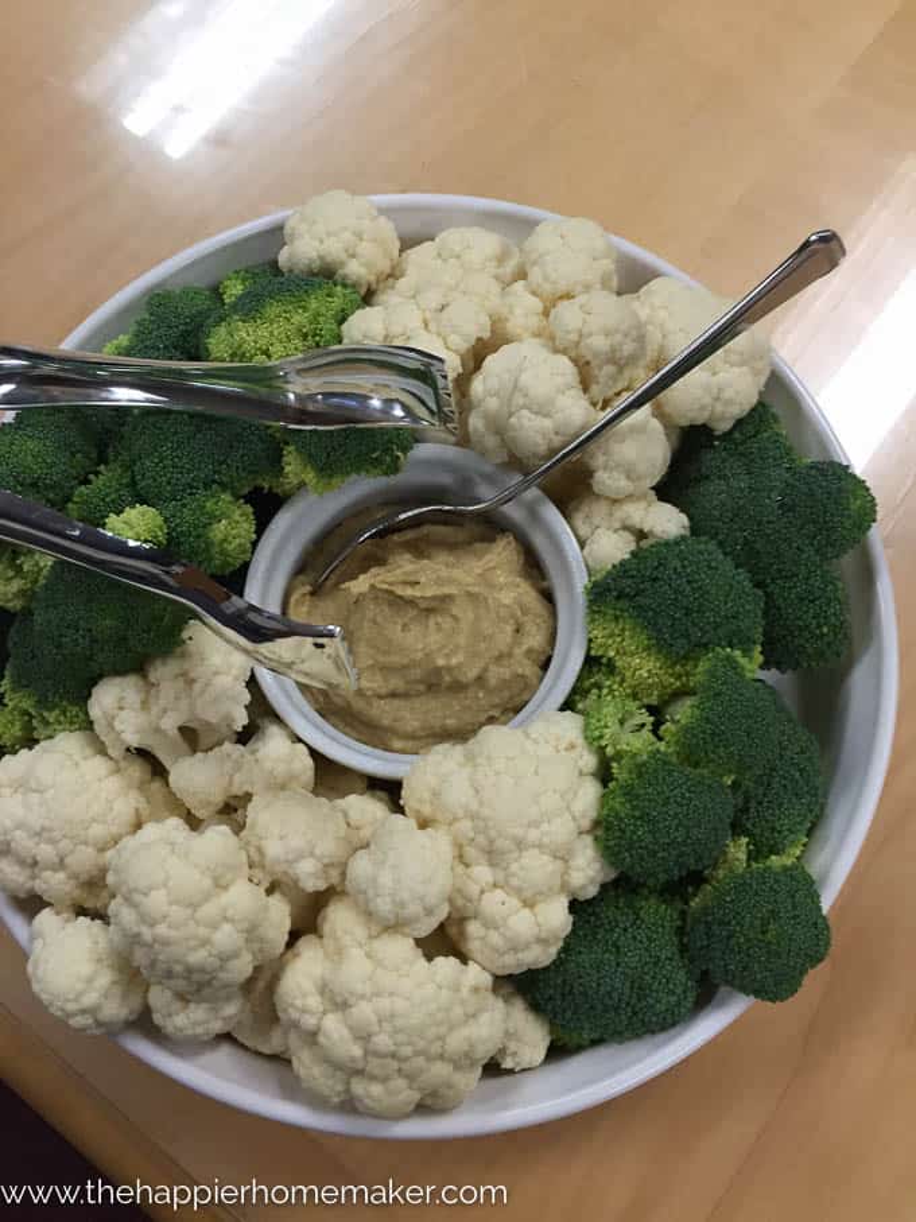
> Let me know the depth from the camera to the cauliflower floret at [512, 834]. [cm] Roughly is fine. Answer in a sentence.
From the lens, the cauliflower floret at [512, 834] is about 42 cm away.
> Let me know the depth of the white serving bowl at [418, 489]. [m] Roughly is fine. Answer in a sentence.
From where the picture was taken, the white serving bowl at [418, 489] is about 0.48 m away.
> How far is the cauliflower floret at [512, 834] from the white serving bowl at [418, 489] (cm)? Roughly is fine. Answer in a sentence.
In the real scene, the cauliflower floret at [512, 834] and the white serving bowl at [418, 489] are separated by 11 cm, point to point.
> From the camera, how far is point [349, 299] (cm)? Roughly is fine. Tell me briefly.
The range from the camera to point [349, 299] is 47 cm.
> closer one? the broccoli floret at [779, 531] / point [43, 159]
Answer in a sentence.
Of point [43, 159] and the broccoli floret at [779, 531], the one nearer the lens is the broccoli floret at [779, 531].
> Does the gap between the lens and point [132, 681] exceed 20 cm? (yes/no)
Yes
